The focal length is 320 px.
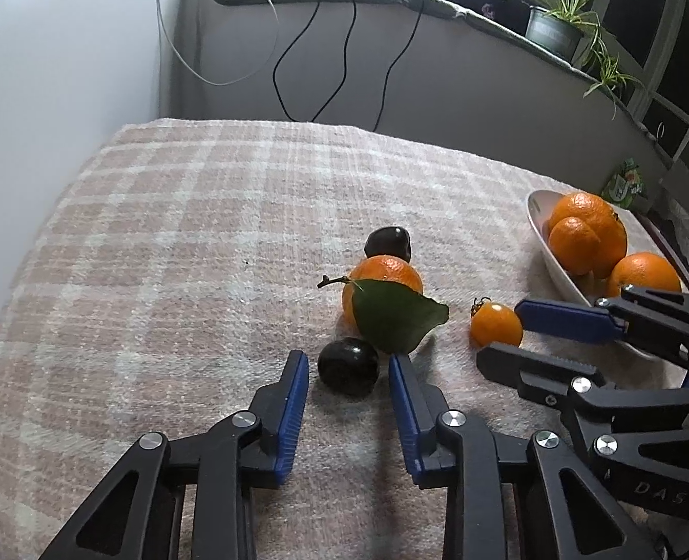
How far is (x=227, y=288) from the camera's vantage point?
0.143 m

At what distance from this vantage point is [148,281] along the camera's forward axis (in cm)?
13.6

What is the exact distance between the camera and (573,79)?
18.54 inches

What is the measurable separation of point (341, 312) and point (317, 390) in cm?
4.2

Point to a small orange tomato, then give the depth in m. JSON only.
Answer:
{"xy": [496, 324], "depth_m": 0.141}

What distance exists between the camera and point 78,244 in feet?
0.456

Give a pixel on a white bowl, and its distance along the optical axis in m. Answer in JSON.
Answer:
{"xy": [560, 271], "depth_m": 0.156}

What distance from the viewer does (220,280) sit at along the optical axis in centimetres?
14.6

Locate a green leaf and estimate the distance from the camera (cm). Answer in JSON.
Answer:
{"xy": [395, 314], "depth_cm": 12.1}

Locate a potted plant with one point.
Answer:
[558,28]

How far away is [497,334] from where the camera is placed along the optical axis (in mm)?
140

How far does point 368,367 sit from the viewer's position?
117mm

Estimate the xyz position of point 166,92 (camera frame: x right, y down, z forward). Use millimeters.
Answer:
(-288, -300, 381)

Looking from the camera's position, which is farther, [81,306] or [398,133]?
[398,133]

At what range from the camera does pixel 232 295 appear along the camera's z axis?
0.463 ft

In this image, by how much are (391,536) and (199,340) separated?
0.110 meters

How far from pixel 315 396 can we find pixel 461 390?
0.218ft

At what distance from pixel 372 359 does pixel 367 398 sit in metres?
0.018

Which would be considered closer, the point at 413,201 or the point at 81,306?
the point at 81,306

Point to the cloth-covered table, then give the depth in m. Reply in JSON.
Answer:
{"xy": [176, 246], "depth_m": 0.154}

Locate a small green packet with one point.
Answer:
(624,189)

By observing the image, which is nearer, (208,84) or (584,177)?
(208,84)

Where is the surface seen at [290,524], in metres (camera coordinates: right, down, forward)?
(-0.019, 0.084, 0.083)
